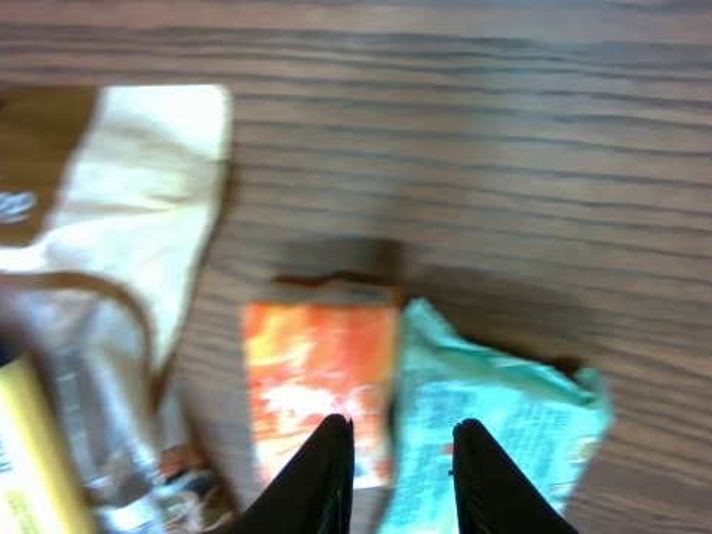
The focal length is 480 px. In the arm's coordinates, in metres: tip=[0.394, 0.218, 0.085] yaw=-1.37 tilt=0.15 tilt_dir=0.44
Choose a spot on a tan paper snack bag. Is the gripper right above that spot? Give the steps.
Tan paper snack bag: at (80, 168)
Going straight down, the gripper lands at: (417, 302)
Gap right in the image ≈ -0.107 m
Gap up in the image ≈ 0.047 m
Image right, in the arm's axes = (cos(yaw), sin(yaw)) = (cos(-1.37), sin(-1.37)) = (0.199, -0.980)
Image up, in the arm's axes = (-sin(yaw), cos(yaw)) = (0.980, 0.199)
Move = gap right * image right + gap up * image up = -0.107 * (0.199, -0.980) + 0.047 * (0.980, 0.199) = (0.025, 0.114) m
Target = tip + move = (0.394, 0.218) + (0.025, 0.114) = (0.419, 0.332) m
Length of the move = sqrt(0.025^2 + 0.114^2) = 0.117 m
Lined up (within 0.02 m)? 0.117 >= 0.02, so no
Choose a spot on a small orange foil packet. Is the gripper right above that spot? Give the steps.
Small orange foil packet: at (321, 328)
Going straight down, the gripper lands at: (417, 302)
Gap right in the image ≈ -0.031 m
Gap up in the image ≈ -0.004 m
Image right, in the arm's axes = (cos(yaw), sin(yaw)) = (cos(-1.37), sin(-1.37)) = (0.199, -0.980)
Image up, in the arm's axes = (-sin(yaw), cos(yaw)) = (0.980, 0.199)
Move = gap right * image right + gap up * image up = -0.031 * (0.199, -0.980) + (-0.004) * (0.980, 0.199) = (-0.010, 0.030) m
Target = tip + move = (0.394, 0.218) + (-0.010, 0.030) = (0.384, 0.248) m
Length of the move = sqrt((-0.010)^2 + 0.030^2) = 0.032 m
Lined up (within 0.02 m)? 0.032 >= 0.02, so no
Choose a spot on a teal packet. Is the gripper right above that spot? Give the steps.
Teal packet: at (546, 413)
Going straight down, the gripper lands at: (417, 302)
Gap right in the image ≈ 0.044 m
Gap up in the image ≈ -0.031 m
Image right, in the arm's axes = (cos(yaw), sin(yaw)) = (cos(-1.37), sin(-1.37)) = (0.199, -0.980)
Image up, in the arm's axes = (-sin(yaw), cos(yaw)) = (0.980, 0.199)
Move = gap right * image right + gap up * image up = 0.044 * (0.199, -0.980) + (-0.031) * (0.980, 0.199) = (-0.022, -0.049) m
Target = tip + move = (0.394, 0.218) + (-0.022, -0.049) = (0.372, 0.169) m
Length of the move = sqrt((-0.022)^2 + (-0.049)^2) = 0.054 m
Lined up (within 0.02 m)? 0.054 >= 0.02, so no
